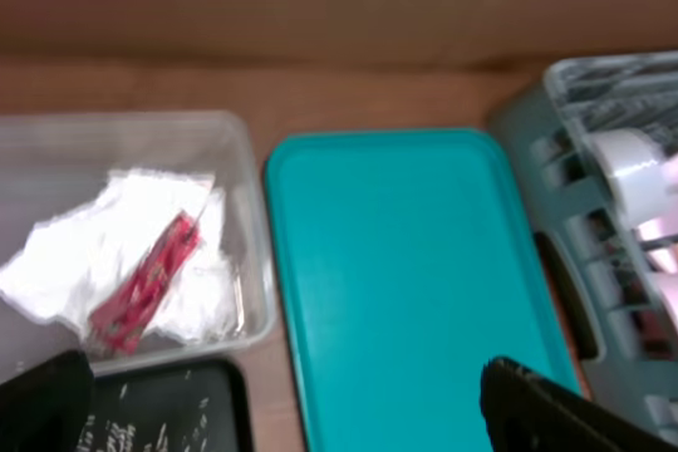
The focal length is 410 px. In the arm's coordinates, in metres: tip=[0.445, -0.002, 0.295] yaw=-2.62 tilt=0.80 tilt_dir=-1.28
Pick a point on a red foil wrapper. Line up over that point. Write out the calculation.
Red foil wrapper: at (121, 318)
Where the gripper would land: (211, 361)
Error right in the image ~ -0.074 m
Error up in the image ~ 0.031 m
Image right, in the arm's axes = (cos(yaw), sin(yaw)) = (cos(-2.62), sin(-2.62)) = (-0.867, -0.498)
Image up, in the arm's axes = (-sin(yaw), cos(yaw)) = (0.498, -0.867)
Move = error right * image right + error up * image up = -0.074 * (-0.867, -0.498) + 0.031 * (0.498, -0.867) = (0.080, 0.010) m
Goal = tip + move = (0.445, -0.002) + (0.080, 0.010) = (0.525, 0.008) m
Distance to move = sqrt(0.080**2 + 0.010**2) = 0.081 m
Lined up before moving (within 0.02 m)? 0.081 >= 0.02, so no
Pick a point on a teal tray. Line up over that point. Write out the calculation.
Teal tray: at (417, 296)
Where the gripper would land: (211, 361)
Error right in the image ~ 0.215 m
Error up in the image ~ 0.069 m
Image right, in the arm's axes = (cos(yaw), sin(yaw)) = (cos(-2.62), sin(-2.62)) = (-0.867, -0.498)
Image up, in the arm's axes = (-sin(yaw), cos(yaw)) = (0.498, -0.867)
Move = error right * image right + error up * image up = 0.215 * (-0.867, -0.498) + 0.069 * (0.498, -0.867) = (-0.152, -0.167) m
Goal = tip + move = (0.445, -0.002) + (-0.152, -0.167) = (0.293, -0.169) m
Distance to move = sqrt((-0.152)**2 + (-0.167)**2) = 0.226 m
Lined up before moving (within 0.02 m)? 0.226 >= 0.02, so no
